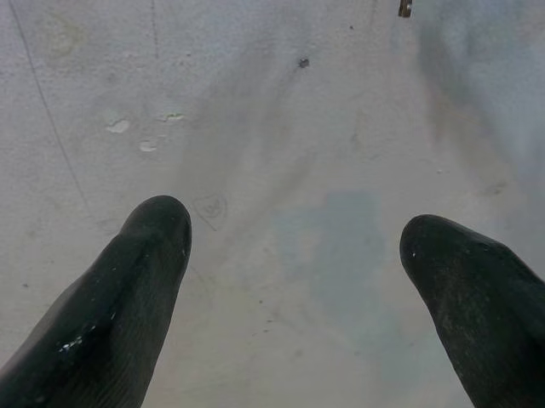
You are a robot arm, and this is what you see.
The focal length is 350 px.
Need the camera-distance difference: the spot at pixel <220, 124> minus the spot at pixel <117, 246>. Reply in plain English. How much farther the spot at pixel <220, 124> is than the spot at pixel <117, 246> from the camera: 21.3cm.
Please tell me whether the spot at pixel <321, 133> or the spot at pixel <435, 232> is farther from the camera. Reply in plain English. Of the pair the spot at pixel <321, 133> and the spot at pixel <435, 232>, the one farther out is the spot at pixel <321, 133>.
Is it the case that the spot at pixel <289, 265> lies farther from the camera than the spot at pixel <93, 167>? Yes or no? Yes.
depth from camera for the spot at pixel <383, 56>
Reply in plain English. The camera sees the spot at pixel <383, 56> at a depth of 27.8cm.
